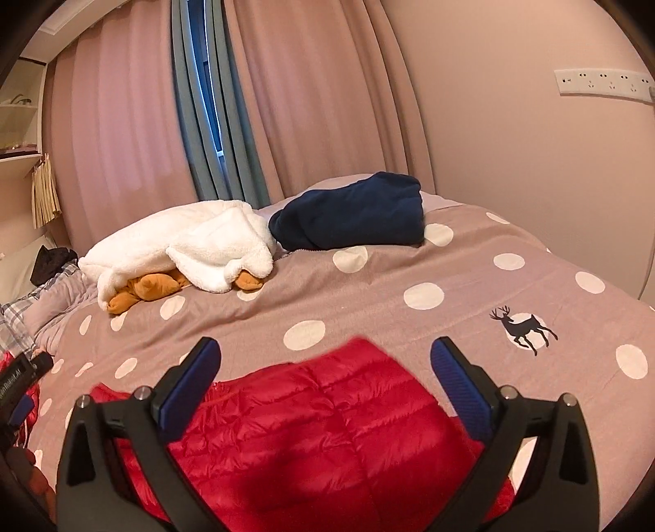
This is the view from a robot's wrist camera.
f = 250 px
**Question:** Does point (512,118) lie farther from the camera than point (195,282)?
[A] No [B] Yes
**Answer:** B

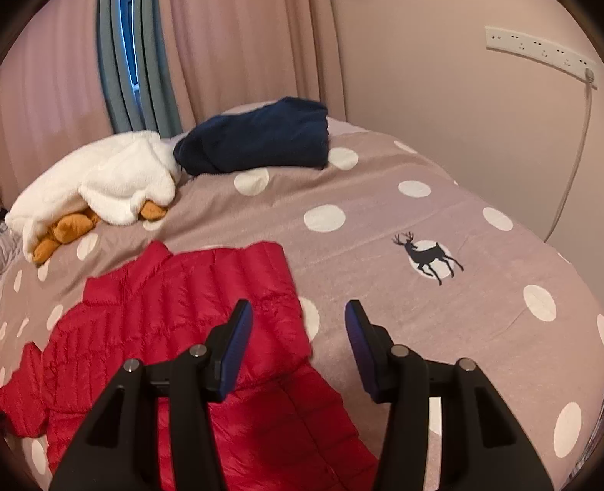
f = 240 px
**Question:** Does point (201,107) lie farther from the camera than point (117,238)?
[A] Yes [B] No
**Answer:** A

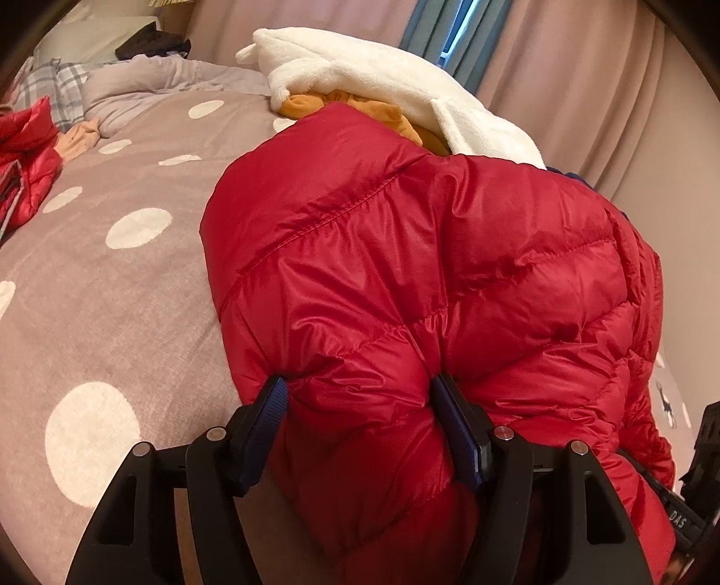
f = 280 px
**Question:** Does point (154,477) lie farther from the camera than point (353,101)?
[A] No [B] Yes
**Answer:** A

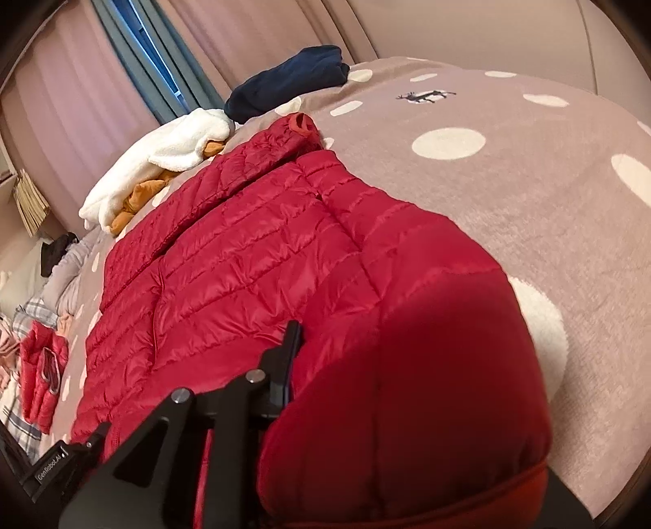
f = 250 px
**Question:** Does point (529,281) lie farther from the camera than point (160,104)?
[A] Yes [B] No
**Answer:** B

